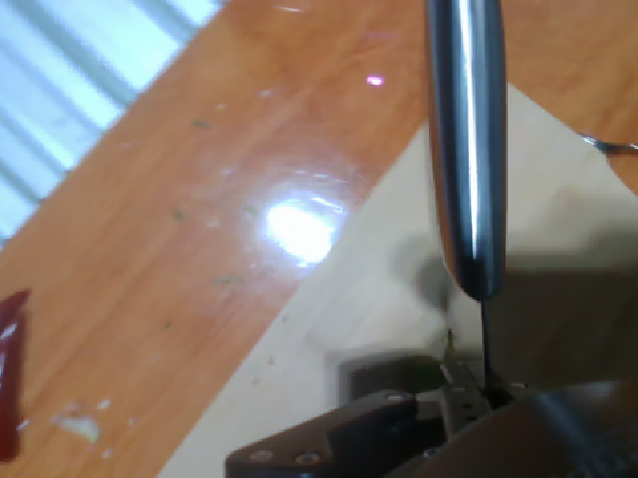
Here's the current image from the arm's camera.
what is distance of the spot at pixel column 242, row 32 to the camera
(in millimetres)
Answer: 317 mm
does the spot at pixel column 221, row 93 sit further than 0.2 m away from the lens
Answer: Yes
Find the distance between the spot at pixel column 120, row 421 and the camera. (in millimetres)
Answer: 309 mm
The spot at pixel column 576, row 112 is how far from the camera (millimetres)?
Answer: 299 mm
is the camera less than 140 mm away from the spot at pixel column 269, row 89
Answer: No
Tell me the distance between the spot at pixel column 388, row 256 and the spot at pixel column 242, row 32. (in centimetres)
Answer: 14.0 cm
